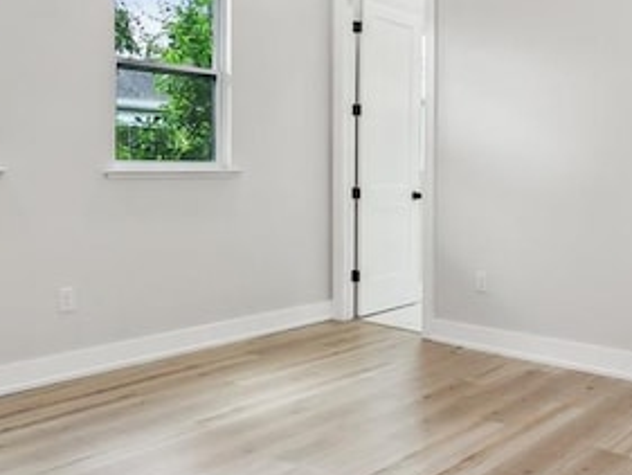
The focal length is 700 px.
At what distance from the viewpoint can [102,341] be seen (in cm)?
401

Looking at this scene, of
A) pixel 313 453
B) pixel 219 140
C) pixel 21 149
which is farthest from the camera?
pixel 219 140

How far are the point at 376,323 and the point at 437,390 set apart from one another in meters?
1.52

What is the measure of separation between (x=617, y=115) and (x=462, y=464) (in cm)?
200

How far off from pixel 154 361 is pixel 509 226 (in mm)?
2157

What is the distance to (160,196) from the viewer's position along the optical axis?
417 cm

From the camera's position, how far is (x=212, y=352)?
14.2 feet

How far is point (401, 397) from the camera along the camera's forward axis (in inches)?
136

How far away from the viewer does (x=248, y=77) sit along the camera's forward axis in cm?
453

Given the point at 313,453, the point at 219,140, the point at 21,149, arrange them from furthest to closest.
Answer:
the point at 219,140 > the point at 21,149 > the point at 313,453

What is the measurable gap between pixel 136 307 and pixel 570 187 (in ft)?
8.21

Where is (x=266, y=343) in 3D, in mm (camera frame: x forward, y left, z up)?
(4521, 285, -634)

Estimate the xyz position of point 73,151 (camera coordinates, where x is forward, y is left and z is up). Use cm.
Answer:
(379, 124, 46)

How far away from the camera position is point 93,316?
3964mm

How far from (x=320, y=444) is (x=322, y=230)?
2344 millimetres

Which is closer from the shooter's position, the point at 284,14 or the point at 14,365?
the point at 14,365

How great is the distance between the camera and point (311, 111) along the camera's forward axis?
16.1 feet

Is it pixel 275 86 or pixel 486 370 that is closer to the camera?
pixel 486 370

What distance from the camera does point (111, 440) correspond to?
3032 mm

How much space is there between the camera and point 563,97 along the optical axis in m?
3.75

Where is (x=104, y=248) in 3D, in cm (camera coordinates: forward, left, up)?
(397, 111, -4)

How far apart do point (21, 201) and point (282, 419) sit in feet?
5.49

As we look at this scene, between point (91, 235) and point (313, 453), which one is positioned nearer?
point (313, 453)
